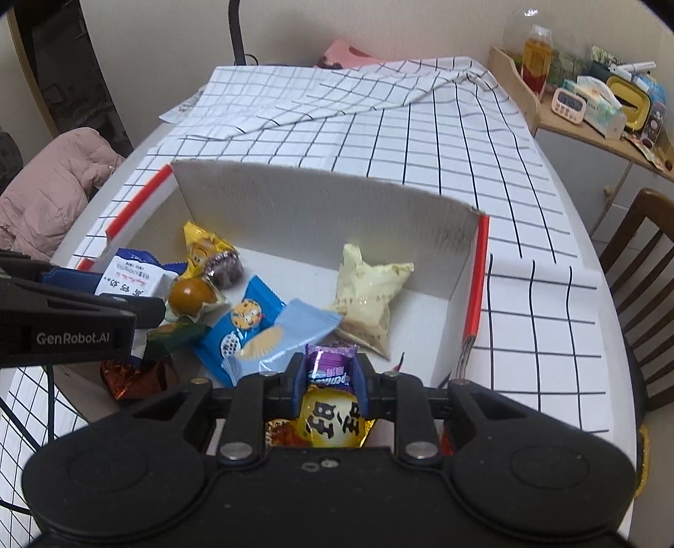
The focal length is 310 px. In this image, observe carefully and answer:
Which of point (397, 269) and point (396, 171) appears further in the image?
point (396, 171)

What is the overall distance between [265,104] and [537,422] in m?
0.655

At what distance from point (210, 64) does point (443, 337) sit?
978mm

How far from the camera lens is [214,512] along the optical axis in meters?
0.039

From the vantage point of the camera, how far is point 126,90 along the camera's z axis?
782 millimetres

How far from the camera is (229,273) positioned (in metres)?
0.283

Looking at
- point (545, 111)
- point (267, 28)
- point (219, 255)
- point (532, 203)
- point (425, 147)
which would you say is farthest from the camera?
point (267, 28)

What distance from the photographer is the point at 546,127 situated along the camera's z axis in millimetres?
443

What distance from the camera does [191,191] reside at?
278 millimetres

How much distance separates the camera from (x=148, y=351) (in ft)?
0.607

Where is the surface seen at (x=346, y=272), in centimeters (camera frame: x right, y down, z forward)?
(1.2, -1.2, 25.0)

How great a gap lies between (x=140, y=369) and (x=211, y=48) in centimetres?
93.1

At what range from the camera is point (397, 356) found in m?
0.251

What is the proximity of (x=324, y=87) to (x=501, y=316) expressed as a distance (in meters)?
0.567

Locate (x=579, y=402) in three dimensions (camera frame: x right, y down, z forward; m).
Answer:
(0.225, 0.105, 0.205)

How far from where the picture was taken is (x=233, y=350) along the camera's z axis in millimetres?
230

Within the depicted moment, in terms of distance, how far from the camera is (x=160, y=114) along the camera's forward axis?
0.875 m

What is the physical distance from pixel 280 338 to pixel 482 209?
291 millimetres

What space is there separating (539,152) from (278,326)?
51.9cm

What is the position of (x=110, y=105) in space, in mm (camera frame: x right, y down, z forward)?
(-2188, -1811, 2137)

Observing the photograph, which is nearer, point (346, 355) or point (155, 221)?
point (346, 355)

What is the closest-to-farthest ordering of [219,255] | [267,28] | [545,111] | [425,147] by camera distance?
[219,255], [425,147], [545,111], [267,28]

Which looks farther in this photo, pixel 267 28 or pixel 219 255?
pixel 267 28
